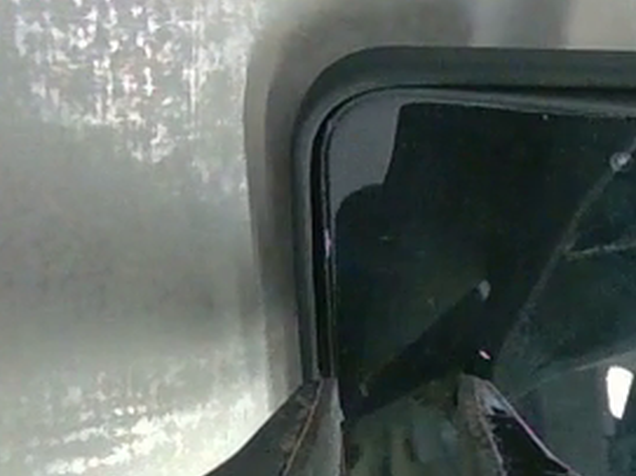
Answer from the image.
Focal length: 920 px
(1) What's the depth of pixel column 597, row 376 in this frame? No need to be exact.
Solution: roughly 0.15 m
(2) Pixel column 515, row 385 — depth? No need to be exact.
Solution: roughly 0.15 m
(3) How far are pixel column 479, row 22 and pixel column 149, row 425 from each other? No need to be exact.
Solution: roughly 0.09 m
(4) Could you work out the distance between pixel column 299, row 8 and pixel column 498, row 181? No need to be exact.
Solution: roughly 0.04 m
(5) Depth estimate for pixel column 78, row 446, please. No need to be exact.
Solution: roughly 0.14 m
(6) distance pixel column 78, row 446 and pixel column 515, row 385
No need to be exact.
Solution: roughly 0.07 m
